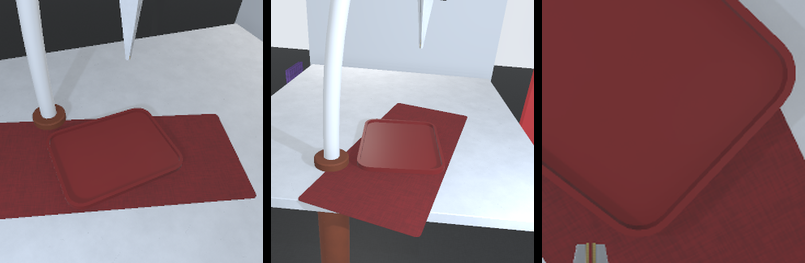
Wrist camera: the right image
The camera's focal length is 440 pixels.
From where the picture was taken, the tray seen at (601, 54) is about 402 mm away.
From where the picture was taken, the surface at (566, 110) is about 408 mm away.
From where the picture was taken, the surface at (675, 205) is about 443 mm away.
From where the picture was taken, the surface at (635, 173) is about 436 mm away.
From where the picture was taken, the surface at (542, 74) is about 396 mm away.
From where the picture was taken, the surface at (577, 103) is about 409 mm away.
